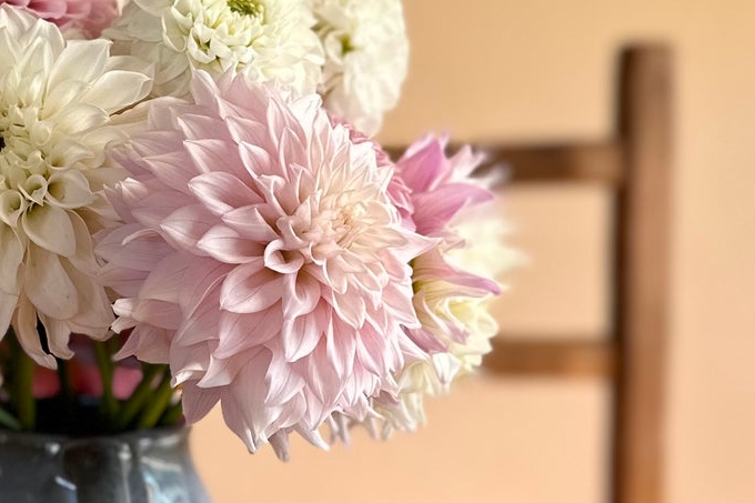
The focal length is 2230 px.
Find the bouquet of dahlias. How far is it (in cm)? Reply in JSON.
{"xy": [98, 199], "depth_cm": 76.9}
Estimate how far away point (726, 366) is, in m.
2.081
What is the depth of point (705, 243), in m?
2.054
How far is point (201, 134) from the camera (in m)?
0.757
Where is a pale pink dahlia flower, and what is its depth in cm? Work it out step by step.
Position in the image: (262, 259)
Edge pixels: (193, 79), (335, 434)
Size in pixels = sqrt((335 - 193)^2 + (434 - 79)^2) = 382 px
Physical size ≈ 12.8 cm
Distance from the camera = focal length * physical size / size in pixels = 2230 * 12.8 / 382 = 74.7 cm
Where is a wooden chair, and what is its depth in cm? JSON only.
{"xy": [632, 282], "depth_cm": 151.6}
